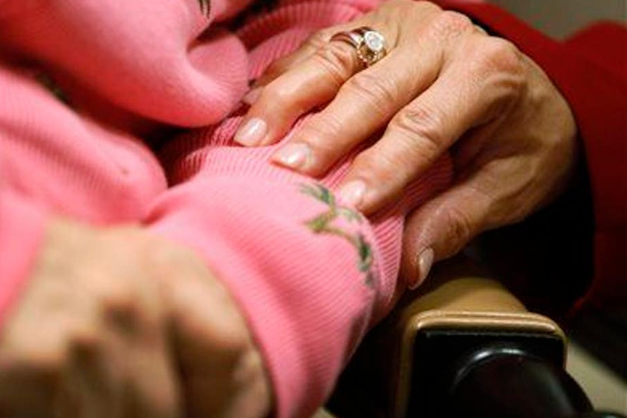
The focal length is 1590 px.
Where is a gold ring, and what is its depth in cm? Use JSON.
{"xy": [364, 44], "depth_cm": 56.3}
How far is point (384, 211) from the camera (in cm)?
51.9
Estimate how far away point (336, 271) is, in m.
0.461
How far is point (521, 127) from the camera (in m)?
0.575
